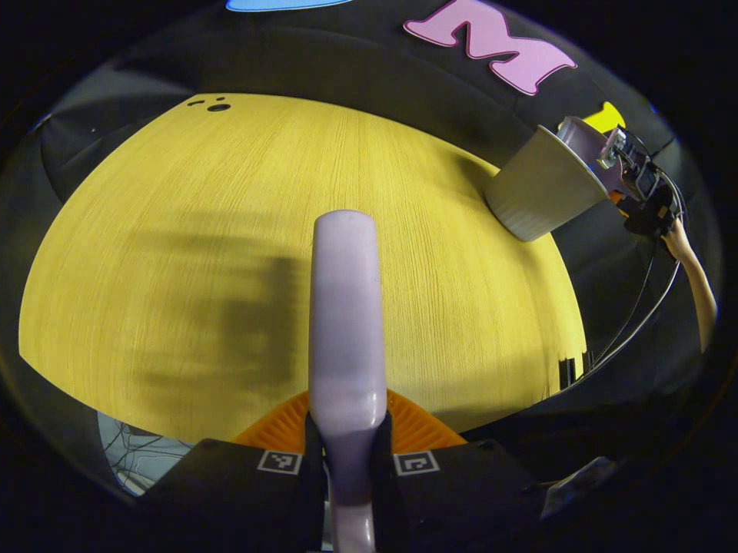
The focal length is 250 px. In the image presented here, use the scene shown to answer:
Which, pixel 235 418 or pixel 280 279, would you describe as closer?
pixel 235 418

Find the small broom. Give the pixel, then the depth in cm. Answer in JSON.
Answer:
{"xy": [345, 306], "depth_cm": 11.2}

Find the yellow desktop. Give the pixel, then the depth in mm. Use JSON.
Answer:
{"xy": [161, 230], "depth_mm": 172}

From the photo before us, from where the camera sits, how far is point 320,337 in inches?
4.21

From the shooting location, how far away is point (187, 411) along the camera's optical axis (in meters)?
0.126

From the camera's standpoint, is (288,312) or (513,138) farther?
(513,138)

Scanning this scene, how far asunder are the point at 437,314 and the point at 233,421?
22.8 cm

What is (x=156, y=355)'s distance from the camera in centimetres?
13.4

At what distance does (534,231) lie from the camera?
388 mm

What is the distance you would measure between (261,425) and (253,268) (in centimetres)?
15.4

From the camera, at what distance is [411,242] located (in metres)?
0.288

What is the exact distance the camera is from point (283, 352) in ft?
0.599

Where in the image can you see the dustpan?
(584, 142)

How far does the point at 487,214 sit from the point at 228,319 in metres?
0.440

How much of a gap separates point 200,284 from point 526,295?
44.4 cm

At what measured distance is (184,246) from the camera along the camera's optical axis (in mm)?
178

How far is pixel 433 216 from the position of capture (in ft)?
1.076

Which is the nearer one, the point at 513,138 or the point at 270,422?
the point at 270,422

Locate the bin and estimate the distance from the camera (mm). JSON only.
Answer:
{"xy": [542, 192], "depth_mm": 325}

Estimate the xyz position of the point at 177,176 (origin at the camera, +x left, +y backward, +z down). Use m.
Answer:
(0.222, -0.202, -0.139)

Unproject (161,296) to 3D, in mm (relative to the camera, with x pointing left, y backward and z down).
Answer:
(176, -153, 18)
